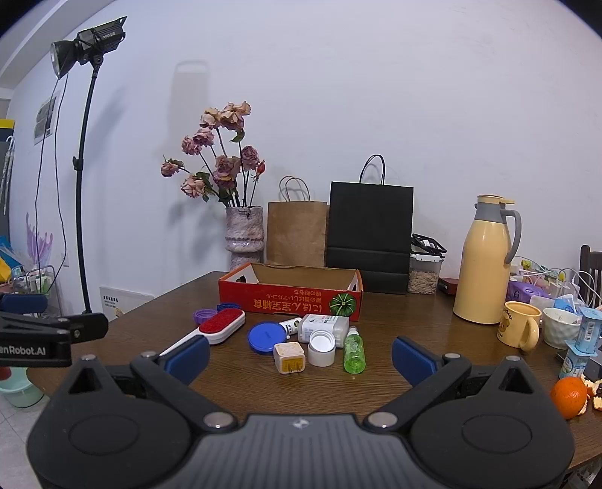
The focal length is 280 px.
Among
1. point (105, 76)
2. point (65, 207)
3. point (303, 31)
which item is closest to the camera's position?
point (303, 31)

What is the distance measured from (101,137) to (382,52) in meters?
1.355

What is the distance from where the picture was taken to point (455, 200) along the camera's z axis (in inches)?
32.72

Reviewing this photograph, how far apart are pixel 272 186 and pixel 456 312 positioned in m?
0.714

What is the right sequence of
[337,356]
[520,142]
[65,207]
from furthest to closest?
1. [65,207]
2. [520,142]
3. [337,356]

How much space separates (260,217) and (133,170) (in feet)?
2.294

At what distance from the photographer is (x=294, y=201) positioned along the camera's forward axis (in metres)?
0.891

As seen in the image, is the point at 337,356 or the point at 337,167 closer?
the point at 337,356

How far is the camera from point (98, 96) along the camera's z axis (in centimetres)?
99.5

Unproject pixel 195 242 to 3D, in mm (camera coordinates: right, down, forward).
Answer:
(-424, -114, 1051)

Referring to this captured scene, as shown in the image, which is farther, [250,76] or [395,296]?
[250,76]

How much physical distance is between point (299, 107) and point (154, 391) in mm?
1004

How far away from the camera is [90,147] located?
1065 mm

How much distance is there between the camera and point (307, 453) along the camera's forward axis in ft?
0.150

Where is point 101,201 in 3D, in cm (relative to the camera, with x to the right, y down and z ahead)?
(-101.0, -35.4, 111.1)

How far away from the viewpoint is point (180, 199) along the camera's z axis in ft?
3.361

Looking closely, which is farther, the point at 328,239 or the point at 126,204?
the point at 126,204

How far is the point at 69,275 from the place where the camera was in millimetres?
1268

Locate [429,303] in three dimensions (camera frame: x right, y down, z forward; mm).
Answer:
(354, 89, 721)

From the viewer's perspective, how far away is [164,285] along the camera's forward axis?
1126 mm

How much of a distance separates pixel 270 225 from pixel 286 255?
0.121 m

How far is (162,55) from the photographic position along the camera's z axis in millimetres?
896
